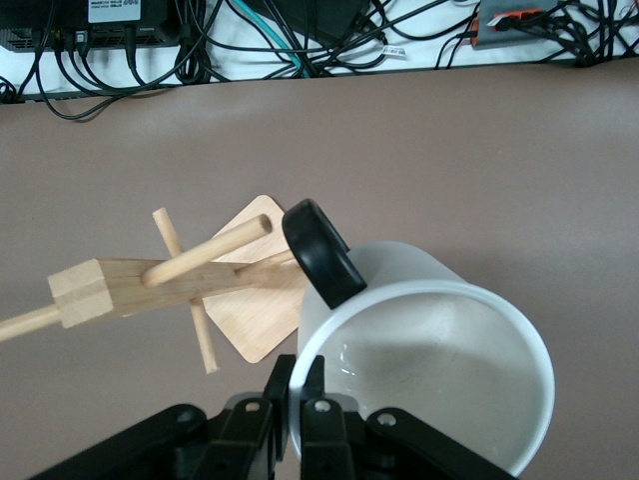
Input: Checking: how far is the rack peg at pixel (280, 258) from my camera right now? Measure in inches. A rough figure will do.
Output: The rack peg at pixel (280, 258) sits about 18 in away.
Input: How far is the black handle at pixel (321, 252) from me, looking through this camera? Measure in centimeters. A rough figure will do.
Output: Approximately 12 cm.
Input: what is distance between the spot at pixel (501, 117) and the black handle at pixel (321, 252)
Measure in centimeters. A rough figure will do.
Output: Estimated: 46 cm.
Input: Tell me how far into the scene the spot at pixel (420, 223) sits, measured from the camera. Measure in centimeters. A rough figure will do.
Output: Approximately 49 cm.
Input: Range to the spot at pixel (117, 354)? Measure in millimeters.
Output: Somewhere near 509 mm.
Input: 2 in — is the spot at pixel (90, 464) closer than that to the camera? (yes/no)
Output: No
